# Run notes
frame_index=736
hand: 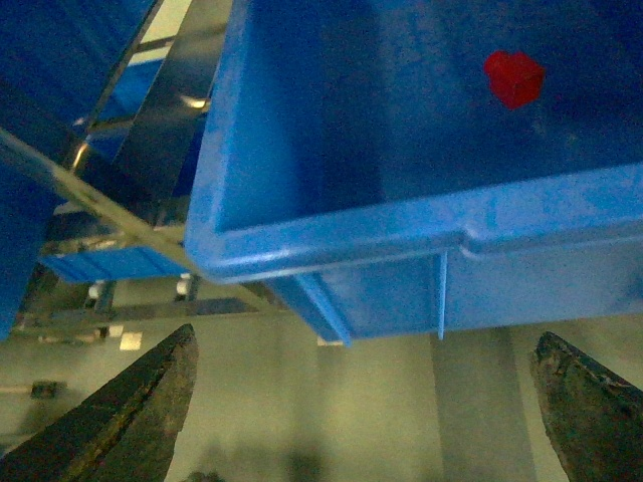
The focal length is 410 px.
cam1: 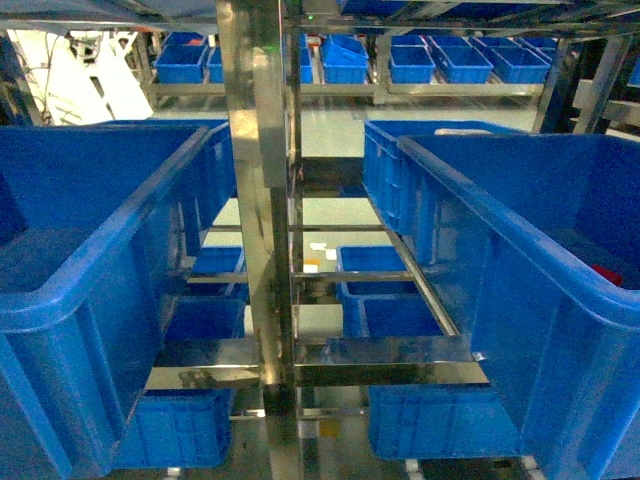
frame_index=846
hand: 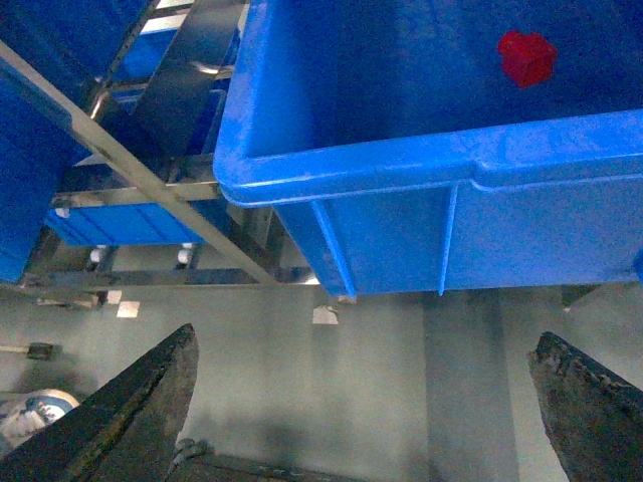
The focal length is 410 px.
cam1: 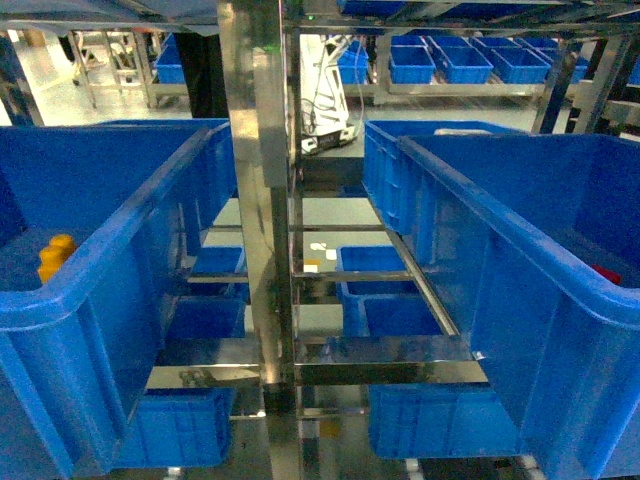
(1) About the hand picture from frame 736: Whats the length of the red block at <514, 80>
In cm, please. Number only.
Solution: 6.2
